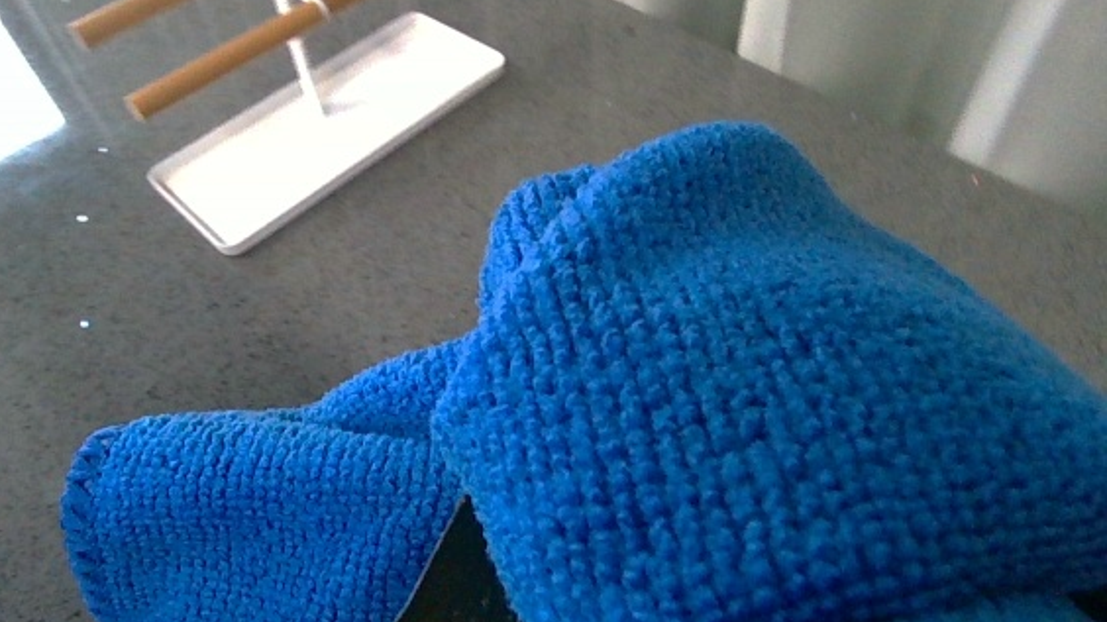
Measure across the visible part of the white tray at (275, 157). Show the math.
Real size: about 25.7 cm
Opposite edges: (185, 217), (473, 41)
Size in pixels = sqrt((473 - 185)^2 + (217 - 41)^2) = 338 px
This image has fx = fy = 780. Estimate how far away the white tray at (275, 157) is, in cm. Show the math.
Distance = focal length * real size / size in pixels = 780 * 25.7 / 338 = 59.3 cm
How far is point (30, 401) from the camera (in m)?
0.433
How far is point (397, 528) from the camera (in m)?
0.093
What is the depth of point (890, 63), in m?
0.537
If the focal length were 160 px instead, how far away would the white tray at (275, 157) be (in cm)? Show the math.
Distance = focal length * real size / size in pixels = 160 * 25.7 / 338 = 12.2 cm
